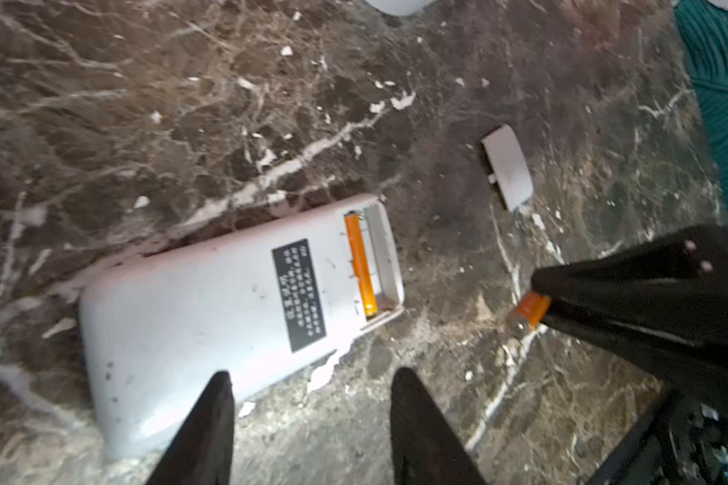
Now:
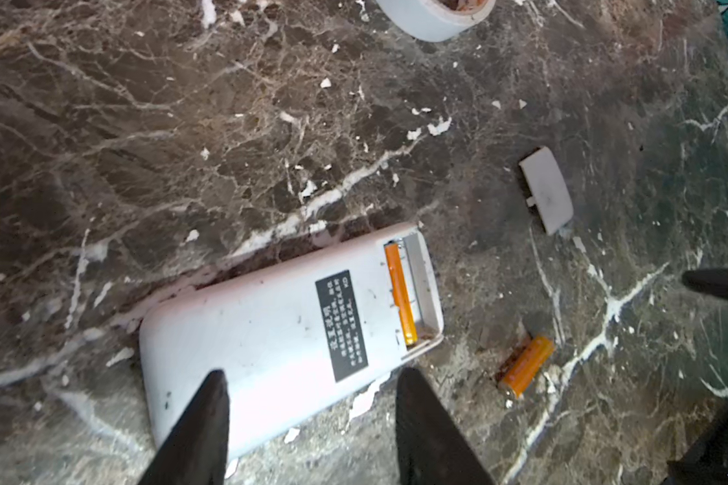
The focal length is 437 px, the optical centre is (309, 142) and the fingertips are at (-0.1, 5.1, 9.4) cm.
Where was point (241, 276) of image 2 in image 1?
[194, 244]
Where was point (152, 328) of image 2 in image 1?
[95, 297]
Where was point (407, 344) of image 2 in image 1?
[367, 315]
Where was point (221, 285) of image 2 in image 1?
[171, 253]
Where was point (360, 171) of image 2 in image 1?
[321, 142]
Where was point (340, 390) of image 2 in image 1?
[297, 361]
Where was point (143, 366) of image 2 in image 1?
[83, 337]
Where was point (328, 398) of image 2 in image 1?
[284, 370]
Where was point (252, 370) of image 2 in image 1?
[203, 340]
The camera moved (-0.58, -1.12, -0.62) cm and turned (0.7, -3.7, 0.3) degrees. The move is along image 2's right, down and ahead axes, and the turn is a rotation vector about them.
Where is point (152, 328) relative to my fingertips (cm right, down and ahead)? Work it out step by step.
Same point in image 1: (95, 297)
Lens distortion: small, but non-square pixels can throw off triangulation
Depth ≈ 14.5 cm
Right of the camera ≈ -5.2 cm
Down from the camera ≈ 5.8 cm
Offset = (right, down, depth) − fingertips = (-5.2, 5.8, 14.5) − (-0.1, 5.1, 9.4) = (-5.1, 0.7, 5.1) cm
Would the fingertips close on that exact spot? no
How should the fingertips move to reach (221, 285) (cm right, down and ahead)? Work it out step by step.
Same point in image 1: (171, 253)
Lens distortion: small, but non-square pixels can throw off triangulation
Depth ≈ 16.1 cm
Right of the camera ≈ -3.2 cm
Down from the camera ≈ 4.9 cm
Offset = (right, down, depth) − fingertips = (-3.2, 4.9, 16.1) − (-0.1, 5.1, 9.4) = (-3.1, -0.2, 6.7) cm
Would the fingertips close on that exact spot? no
